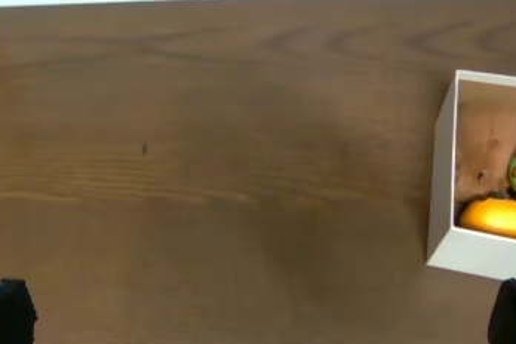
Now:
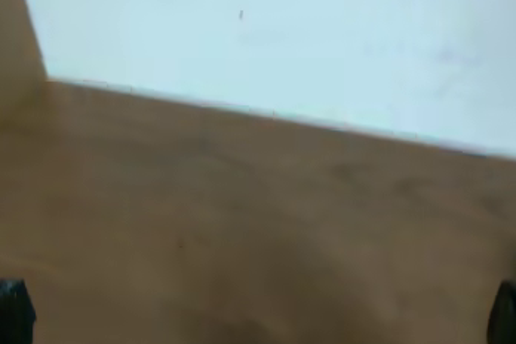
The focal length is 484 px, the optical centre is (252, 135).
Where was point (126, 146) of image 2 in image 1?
[69, 61]
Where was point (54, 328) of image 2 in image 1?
[54, 241]
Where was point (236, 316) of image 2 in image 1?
[205, 195]
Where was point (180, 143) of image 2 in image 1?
[119, 46]
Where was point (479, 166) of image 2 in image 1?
[404, 7]
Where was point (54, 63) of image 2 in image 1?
out of view
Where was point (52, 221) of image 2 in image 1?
[22, 150]
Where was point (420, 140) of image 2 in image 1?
out of view
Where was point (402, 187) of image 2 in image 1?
[334, 44]
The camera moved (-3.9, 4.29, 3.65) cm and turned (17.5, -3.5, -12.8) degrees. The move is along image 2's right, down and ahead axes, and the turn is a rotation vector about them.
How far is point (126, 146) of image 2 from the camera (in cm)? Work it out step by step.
In image 1: (69, 61)
Lens distortion: small
Without the rotation = (69, 61) rotated by (-17.5, 3.5, 12.8) degrees = (108, 174)
Parallax in y = 174 - 146 = 28 px
Pixels from centre = 174 - 135 = 39 px
Depth = (focal length * move down - pixels from centre * move ahead) / parallax = (484 * 4.29 - 39 * 3.65) / 28 = (2076.36 - 142.35) / 28 = 1934.01 / 28 = 69.1 cm
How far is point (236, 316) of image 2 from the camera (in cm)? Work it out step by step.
In image 1: (205, 195)
Lens distortion: small
Without the rotation = (205, 195) rotated by (-17.5, 3.5, 12.8) degrees = (201, 344)
Parallax in x = 201 - 236 = -35 px
Pixels from centre = 201 - 252 = -51 px
Depth = (focal length * move right - pixels from centre * move ahead) / parallax = (484 * (-3.9) - (-51) * 3.65) / (-35) = (-1887.6 - (-186.15)) / (-35) = -1701.45 / (-35) = 48.6 cm
